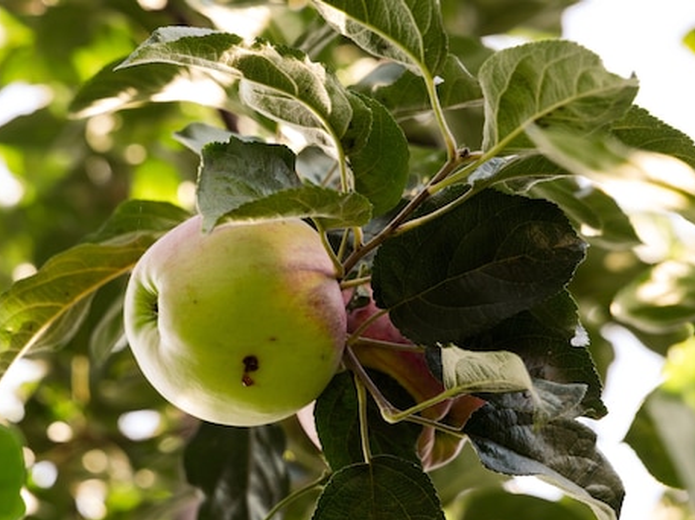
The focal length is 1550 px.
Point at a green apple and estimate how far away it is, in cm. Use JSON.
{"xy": [238, 320], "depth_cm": 46.2}
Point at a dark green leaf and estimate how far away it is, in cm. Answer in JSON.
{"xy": [256, 73], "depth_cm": 45.5}
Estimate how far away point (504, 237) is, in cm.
46.1
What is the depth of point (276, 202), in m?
0.421
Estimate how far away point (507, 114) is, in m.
0.447
